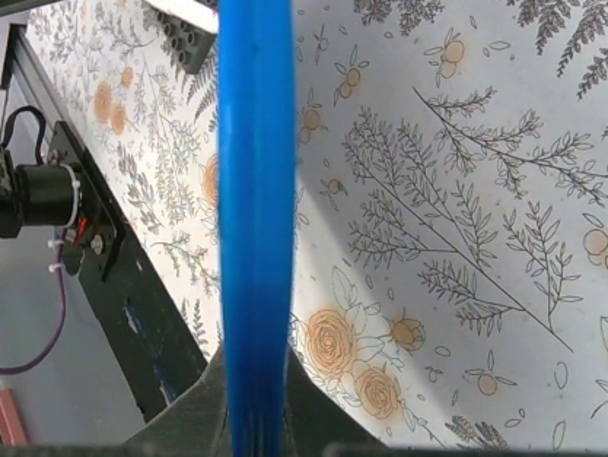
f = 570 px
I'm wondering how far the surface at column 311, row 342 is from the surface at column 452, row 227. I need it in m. About 0.116 metres.
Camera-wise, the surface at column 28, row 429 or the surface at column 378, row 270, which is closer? The surface at column 378, row 270.
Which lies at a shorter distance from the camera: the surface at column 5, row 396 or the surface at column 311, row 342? The surface at column 311, row 342.
